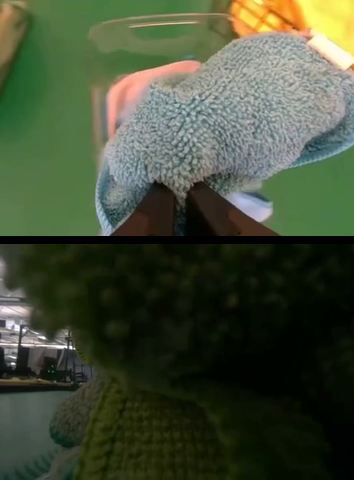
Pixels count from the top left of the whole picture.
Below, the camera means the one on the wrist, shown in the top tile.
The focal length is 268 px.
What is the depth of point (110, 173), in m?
0.108
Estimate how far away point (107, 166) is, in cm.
10.9
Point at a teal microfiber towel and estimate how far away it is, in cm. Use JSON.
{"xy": [246, 114], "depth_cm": 10.4}
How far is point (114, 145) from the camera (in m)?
0.105
